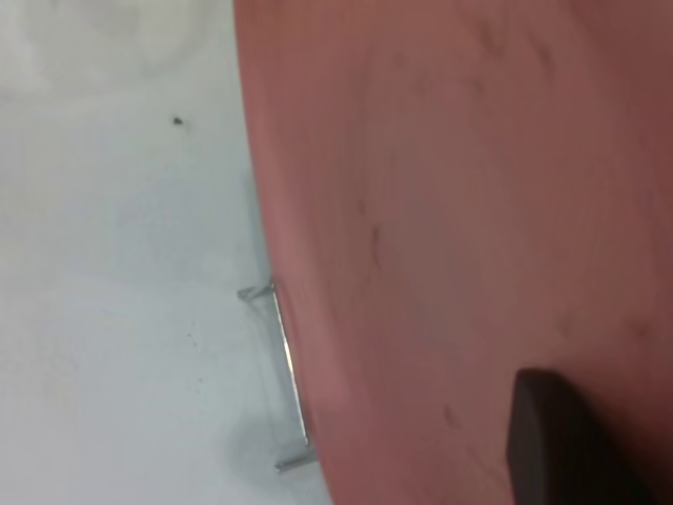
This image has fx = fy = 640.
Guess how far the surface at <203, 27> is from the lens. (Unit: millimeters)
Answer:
370 millimetres
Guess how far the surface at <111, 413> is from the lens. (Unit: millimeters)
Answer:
308 millimetres
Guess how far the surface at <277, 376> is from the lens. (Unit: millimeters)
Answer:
327 millimetres
